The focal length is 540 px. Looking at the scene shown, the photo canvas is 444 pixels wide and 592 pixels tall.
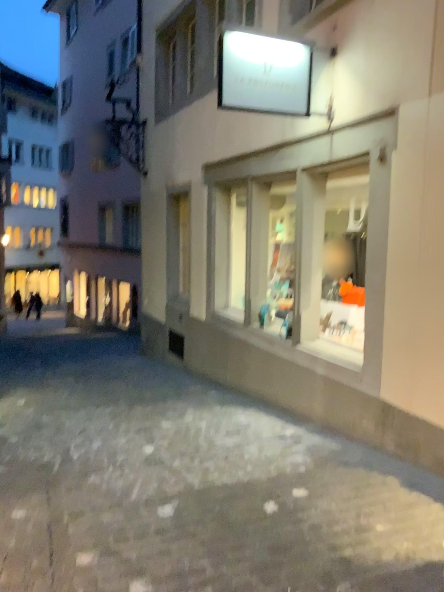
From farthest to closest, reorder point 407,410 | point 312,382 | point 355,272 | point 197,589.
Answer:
1. point 312,382
2. point 355,272
3. point 407,410
4. point 197,589

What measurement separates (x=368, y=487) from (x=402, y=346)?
1062 mm

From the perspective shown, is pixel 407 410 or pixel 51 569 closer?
pixel 51 569

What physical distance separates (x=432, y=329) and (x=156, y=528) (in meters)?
2.07

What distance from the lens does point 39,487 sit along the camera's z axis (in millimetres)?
3408

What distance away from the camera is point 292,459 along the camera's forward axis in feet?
12.5

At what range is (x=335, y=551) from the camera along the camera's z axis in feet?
8.31

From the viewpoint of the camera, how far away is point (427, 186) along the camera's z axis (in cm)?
354

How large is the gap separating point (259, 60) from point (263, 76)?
12 centimetres

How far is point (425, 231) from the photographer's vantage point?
11.7ft

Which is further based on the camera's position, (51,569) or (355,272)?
(355,272)

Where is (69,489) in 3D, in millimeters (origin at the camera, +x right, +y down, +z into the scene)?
(-943, 1203, 3358)

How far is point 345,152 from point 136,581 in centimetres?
341

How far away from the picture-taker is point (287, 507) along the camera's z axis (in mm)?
3019

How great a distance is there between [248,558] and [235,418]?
97.0 inches

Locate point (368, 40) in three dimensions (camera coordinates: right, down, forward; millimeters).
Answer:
(1092, -1901, 4077)

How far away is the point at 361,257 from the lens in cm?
448

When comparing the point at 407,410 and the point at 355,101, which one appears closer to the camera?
the point at 407,410

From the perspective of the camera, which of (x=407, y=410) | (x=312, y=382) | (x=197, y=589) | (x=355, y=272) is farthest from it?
(x=312, y=382)

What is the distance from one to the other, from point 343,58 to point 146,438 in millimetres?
3448

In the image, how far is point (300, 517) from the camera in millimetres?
2887

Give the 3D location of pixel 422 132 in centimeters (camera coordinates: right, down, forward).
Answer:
(131, -107, 359)

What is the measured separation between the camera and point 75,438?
4396mm
